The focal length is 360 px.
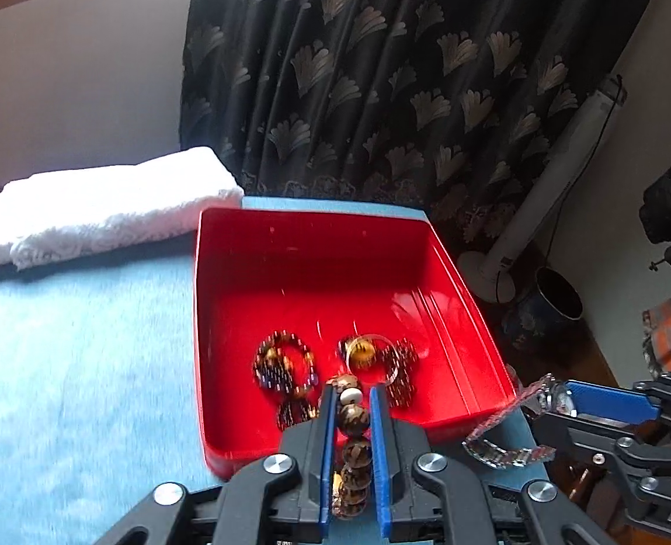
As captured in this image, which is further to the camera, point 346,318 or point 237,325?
point 346,318

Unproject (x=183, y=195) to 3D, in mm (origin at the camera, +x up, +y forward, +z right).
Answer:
(82, 347, -160)

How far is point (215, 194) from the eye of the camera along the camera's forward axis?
1.170 ft

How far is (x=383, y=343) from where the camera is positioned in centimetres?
34.4

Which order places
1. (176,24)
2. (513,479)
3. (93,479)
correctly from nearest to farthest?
1. (93,479)
2. (513,479)
3. (176,24)

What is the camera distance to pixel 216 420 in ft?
0.810

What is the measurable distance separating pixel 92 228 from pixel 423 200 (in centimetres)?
100.1

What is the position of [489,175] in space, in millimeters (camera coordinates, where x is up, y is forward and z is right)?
(332, 1089, 507)

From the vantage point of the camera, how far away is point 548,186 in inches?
38.14

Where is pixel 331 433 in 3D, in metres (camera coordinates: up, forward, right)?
(-0.043, 0.089, -0.001)

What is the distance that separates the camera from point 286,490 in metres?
0.069

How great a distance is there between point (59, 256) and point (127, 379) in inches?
6.45

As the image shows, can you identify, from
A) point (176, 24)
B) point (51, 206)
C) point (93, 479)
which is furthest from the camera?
point (176, 24)

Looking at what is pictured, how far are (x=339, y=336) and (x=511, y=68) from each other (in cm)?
95.6

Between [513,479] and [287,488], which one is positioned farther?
[513,479]

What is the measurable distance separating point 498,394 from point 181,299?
0.990 feet

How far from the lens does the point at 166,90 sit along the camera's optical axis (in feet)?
2.293

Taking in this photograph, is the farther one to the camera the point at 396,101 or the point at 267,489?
the point at 396,101

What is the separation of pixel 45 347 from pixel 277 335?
0.221 meters

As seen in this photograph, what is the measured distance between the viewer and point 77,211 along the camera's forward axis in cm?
30.2

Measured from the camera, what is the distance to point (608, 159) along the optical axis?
35.08 inches

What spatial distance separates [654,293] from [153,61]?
1531 mm

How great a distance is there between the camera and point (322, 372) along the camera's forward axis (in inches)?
11.92
